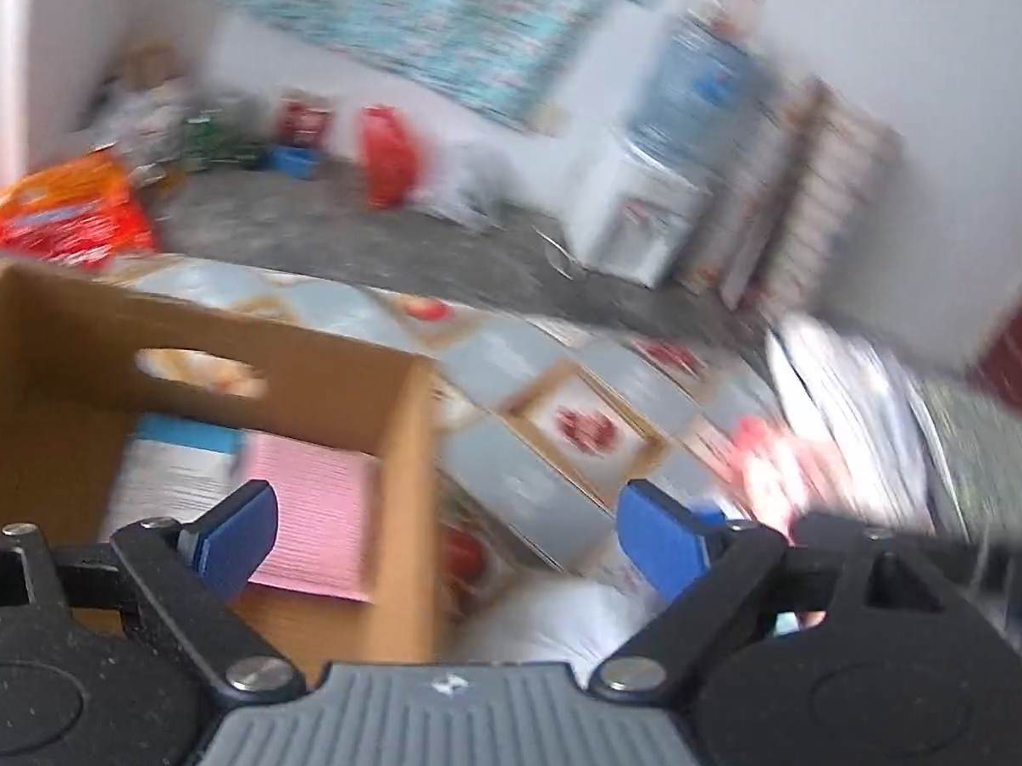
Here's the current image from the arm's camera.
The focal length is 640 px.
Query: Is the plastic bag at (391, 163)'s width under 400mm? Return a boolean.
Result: true
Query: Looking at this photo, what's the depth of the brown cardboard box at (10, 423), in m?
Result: around 0.357m
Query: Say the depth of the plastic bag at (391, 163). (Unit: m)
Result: around 1.710m
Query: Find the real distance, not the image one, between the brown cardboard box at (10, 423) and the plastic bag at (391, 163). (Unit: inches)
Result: around 57.7in
